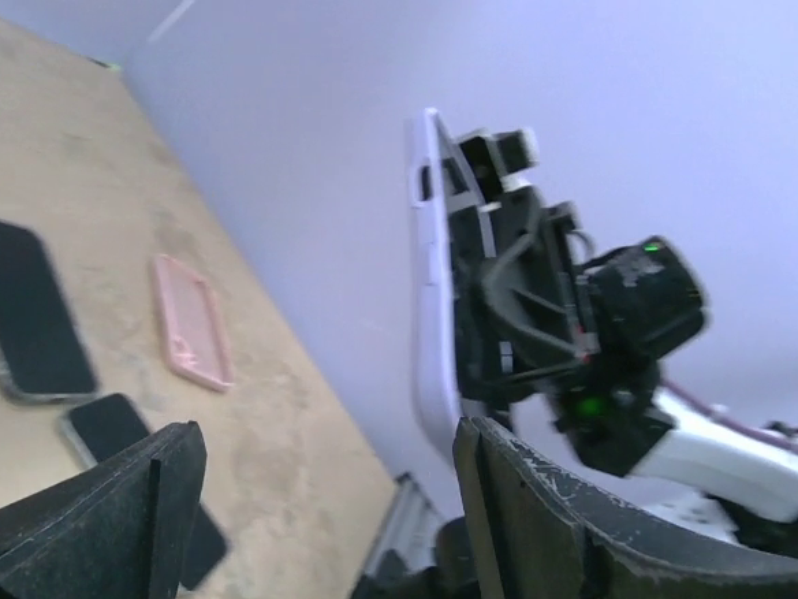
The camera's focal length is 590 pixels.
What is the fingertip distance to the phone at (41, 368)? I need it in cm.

31.0cm

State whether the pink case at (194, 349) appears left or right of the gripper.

left

